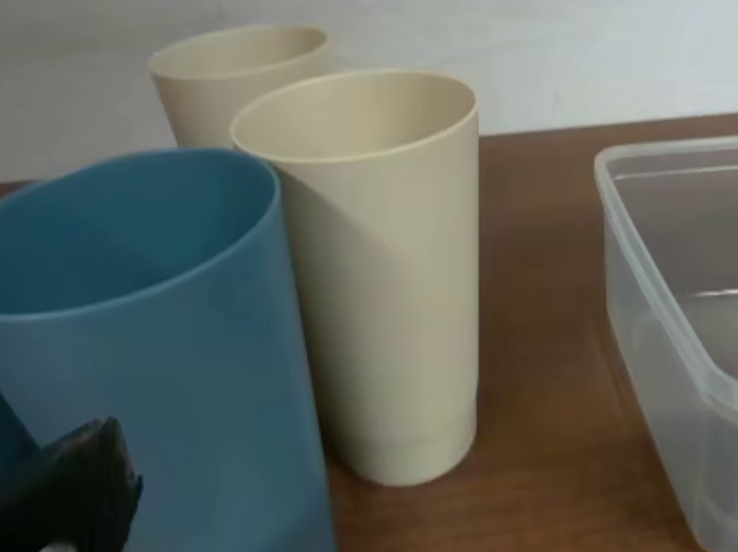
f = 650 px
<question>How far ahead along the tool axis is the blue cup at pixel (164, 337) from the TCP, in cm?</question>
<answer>About 6.5cm.</answer>
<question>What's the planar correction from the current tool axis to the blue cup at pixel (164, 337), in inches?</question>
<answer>Left: 2.9in, down: 1.1in.</answer>
